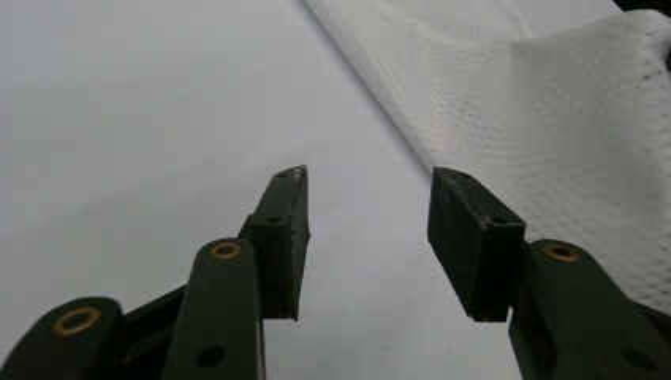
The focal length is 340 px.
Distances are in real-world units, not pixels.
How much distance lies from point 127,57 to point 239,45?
60mm

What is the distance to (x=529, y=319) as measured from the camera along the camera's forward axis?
0.235ft

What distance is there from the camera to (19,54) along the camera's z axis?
6.28 inches

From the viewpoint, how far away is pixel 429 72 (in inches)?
9.94

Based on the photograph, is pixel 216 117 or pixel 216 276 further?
pixel 216 117

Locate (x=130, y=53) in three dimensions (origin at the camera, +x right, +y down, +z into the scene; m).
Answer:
(-0.107, -0.072, 0.178)

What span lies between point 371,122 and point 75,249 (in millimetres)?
161

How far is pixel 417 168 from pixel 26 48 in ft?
0.685

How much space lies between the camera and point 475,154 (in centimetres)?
22.9

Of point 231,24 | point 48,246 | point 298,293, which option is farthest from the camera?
point 231,24

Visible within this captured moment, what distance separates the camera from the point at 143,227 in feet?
0.477

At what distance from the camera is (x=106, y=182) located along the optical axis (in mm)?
148

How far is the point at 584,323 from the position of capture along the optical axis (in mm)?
56

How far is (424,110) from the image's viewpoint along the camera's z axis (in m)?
0.233

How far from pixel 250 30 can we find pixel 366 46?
79 mm

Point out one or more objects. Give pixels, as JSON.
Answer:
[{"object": "mesh bag", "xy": [554, 119]}]

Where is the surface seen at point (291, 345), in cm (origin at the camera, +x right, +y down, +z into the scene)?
(-1.8, 6.5, 14.4)

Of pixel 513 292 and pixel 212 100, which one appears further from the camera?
pixel 212 100
